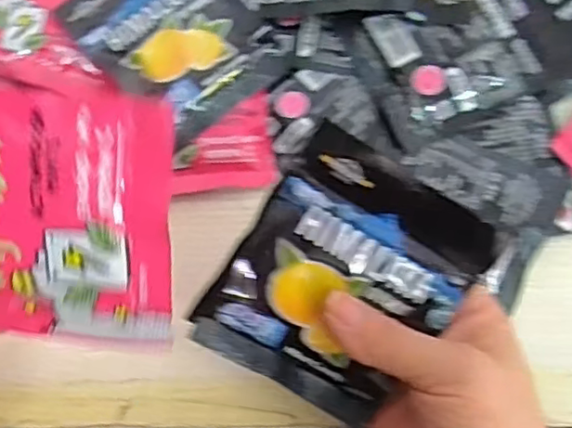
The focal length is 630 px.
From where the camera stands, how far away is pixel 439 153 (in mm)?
344

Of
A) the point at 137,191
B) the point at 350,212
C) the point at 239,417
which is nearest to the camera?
the point at 137,191

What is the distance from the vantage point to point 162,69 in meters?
0.331

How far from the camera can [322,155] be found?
243 millimetres

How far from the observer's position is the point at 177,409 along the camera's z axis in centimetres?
30.1

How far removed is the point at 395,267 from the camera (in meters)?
0.260

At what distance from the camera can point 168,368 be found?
12.07 inches

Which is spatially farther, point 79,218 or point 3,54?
point 3,54

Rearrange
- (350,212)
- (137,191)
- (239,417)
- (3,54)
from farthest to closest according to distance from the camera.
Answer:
(3,54) → (239,417) → (350,212) → (137,191)

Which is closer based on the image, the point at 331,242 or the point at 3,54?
the point at 331,242

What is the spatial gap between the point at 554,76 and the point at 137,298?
0.267 m

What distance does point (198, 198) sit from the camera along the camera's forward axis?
34.0 cm

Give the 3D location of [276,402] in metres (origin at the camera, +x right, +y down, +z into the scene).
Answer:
(-0.005, 0.092, 0.305)

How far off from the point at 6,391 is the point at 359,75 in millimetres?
250

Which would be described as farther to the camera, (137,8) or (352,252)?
(137,8)

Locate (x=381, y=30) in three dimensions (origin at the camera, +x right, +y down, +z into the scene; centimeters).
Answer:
(5.1, -10.1, 35.4)

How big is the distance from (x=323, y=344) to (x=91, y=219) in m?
0.115

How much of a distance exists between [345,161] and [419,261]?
5.3 cm

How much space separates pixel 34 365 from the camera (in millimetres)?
303

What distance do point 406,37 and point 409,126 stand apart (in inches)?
1.92

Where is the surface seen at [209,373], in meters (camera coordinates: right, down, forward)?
(-0.038, 0.079, 0.304)

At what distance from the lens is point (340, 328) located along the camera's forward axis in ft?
0.819

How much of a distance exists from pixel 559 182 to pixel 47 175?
26.6 cm
